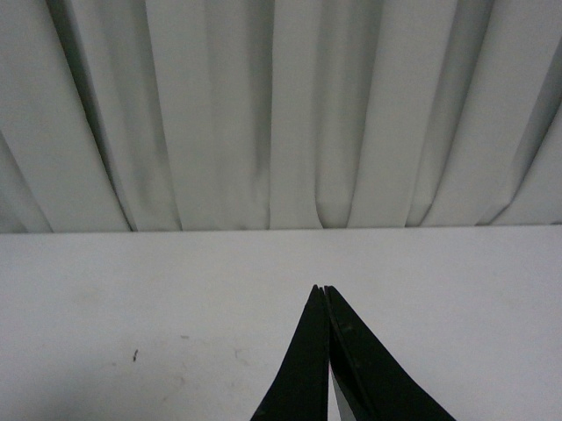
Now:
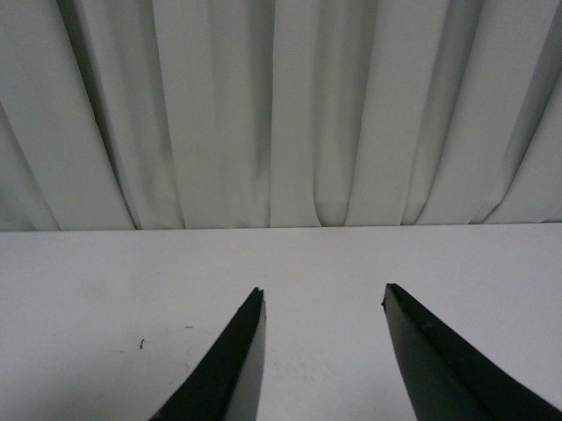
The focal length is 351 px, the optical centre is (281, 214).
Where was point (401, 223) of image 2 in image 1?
[406, 225]
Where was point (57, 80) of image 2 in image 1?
[44, 76]
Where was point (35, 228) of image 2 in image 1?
[26, 230]
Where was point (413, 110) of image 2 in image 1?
[420, 109]
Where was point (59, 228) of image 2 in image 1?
[51, 230]
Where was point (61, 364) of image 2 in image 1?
[51, 377]
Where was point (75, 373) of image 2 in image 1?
[64, 387]
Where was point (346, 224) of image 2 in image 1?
[348, 225]
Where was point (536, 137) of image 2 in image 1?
[549, 136]
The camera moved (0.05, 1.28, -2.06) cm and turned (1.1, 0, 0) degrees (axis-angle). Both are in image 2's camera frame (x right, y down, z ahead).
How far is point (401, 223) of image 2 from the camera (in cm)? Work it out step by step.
Match in image 1: (406, 225)
Lens distortion: small
With the camera's turn undone = (406, 225) rotated by (-1.1, 0, 0) degrees = (406, 232)
Shift in y = 232 - 223 = 9 px, too small to triangulate
Depth: about 59.5 cm
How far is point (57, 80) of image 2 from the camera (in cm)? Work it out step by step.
Match in image 1: (44, 76)
Lens distortion: small
With the camera's turn undone = (44, 76) rotated by (-1.1, 0, 0) degrees = (46, 84)
Shift in x = 46 - 57 = -11 px
Pixels from centre = 46 - 281 = -235 px
Depth = (focal length * move right - pixels from centre * move ahead) / shift = (351 * 0.05 - (-235) * (-2.06)) / (-11) = (17.55 - 484.1) / (-11) = -466.55 / (-11) = 42.4 cm
